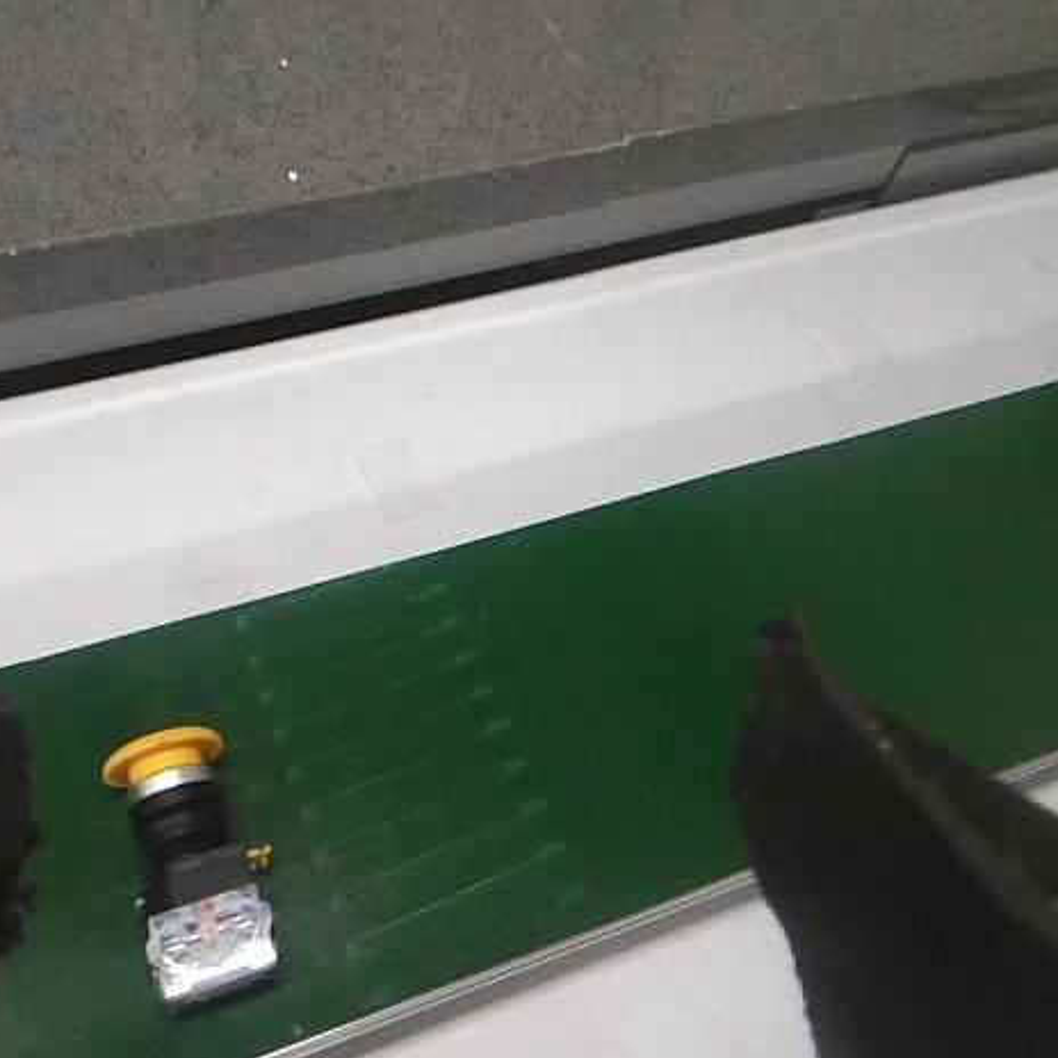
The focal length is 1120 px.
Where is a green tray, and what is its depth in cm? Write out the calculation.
Position in the image: (482, 730)
Endpoints: (478, 543), (583, 928)
Apparent size = √((583 - 478)² + (928 - 543)²) = 399 px
True size ≈ 14.4 cm
Depth = focal length × true size / apparent size = 1120 × 14.4 / 399 = 40.4 cm
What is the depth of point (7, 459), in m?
0.520
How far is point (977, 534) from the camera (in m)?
0.466
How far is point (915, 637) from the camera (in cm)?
43.5
